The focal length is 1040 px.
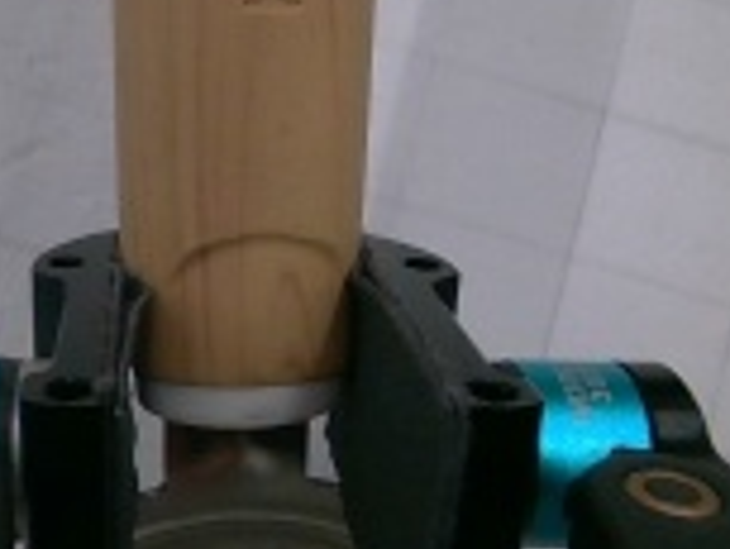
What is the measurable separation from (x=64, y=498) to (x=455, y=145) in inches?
3.40

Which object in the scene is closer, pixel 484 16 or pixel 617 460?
pixel 617 460

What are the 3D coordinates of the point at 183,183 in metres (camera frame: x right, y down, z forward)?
(-0.015, -0.008, 0.086)

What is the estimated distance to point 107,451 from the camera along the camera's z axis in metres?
0.070

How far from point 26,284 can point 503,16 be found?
73 mm

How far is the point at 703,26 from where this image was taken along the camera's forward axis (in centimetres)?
15.3

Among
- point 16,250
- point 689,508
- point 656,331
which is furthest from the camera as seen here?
point 656,331

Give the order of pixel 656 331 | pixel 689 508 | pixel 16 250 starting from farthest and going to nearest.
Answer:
pixel 656 331
pixel 16 250
pixel 689 508

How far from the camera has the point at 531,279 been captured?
0.474 ft

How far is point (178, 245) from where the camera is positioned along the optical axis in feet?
0.286

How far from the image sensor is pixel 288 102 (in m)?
0.087

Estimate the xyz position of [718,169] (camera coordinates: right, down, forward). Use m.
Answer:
(0.046, -0.014, 0.152)

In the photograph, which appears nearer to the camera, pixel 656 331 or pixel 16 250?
pixel 16 250

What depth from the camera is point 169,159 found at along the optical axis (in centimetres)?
8.5

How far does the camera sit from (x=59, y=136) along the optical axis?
0.425 feet

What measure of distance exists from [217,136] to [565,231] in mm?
72

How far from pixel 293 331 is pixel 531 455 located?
24 millimetres

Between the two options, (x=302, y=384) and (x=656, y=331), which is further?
(x=656, y=331)

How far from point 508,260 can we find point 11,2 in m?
0.074

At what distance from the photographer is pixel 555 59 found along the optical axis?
0.484 feet

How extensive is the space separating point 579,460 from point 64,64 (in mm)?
85

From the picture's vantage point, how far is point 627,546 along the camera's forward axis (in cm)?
6.8

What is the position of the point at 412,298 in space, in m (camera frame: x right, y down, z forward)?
(0.003, 0.002, 0.090)
